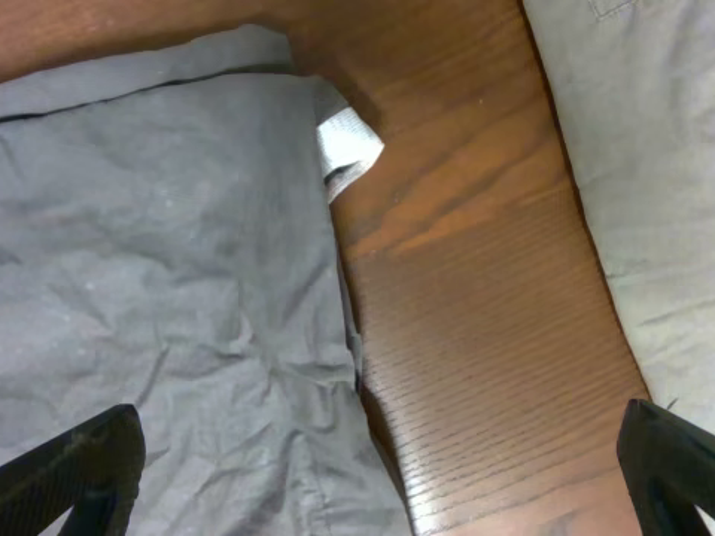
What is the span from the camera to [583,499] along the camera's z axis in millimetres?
278

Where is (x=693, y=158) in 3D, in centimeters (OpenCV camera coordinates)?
(16.1, -5.2, 22.3)

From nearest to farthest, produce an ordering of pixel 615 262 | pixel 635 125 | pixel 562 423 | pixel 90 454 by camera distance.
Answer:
1. pixel 90 454
2. pixel 635 125
3. pixel 615 262
4. pixel 562 423

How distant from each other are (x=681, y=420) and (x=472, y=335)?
187mm

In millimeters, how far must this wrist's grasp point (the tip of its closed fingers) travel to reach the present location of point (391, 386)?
178

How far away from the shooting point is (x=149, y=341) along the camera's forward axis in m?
0.27

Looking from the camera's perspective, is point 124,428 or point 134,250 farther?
point 134,250

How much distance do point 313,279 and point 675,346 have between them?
19.9 centimetres

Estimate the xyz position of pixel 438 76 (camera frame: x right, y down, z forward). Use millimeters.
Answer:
(43, -101, 253)

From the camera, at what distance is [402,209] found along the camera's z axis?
0.851 feet

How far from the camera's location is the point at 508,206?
0.853 ft

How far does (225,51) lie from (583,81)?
0.18 m

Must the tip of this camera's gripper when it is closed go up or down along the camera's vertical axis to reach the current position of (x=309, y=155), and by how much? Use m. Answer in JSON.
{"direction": "up", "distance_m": 0.094}

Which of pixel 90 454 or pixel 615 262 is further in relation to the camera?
pixel 615 262

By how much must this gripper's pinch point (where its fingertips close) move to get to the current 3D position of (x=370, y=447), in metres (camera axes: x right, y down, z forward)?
(0.004, 0.066, 0.176)

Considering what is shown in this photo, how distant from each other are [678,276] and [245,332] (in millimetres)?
229

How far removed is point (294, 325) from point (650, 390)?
0.671 feet

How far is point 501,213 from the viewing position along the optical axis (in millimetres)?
260

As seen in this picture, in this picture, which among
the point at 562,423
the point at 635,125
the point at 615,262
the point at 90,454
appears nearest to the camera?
the point at 90,454

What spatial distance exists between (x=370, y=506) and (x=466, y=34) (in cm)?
26.6

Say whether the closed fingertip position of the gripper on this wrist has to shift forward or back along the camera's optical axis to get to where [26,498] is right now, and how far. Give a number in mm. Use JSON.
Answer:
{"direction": "back", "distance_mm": 25}

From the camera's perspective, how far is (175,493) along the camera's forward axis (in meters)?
0.27

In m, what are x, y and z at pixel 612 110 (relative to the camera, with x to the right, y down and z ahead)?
(0.124, -0.076, 0.228)

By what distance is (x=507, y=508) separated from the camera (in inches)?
10.94

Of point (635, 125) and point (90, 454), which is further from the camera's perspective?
point (635, 125)

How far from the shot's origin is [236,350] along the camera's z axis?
0.27m

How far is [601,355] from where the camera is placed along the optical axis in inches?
10.60
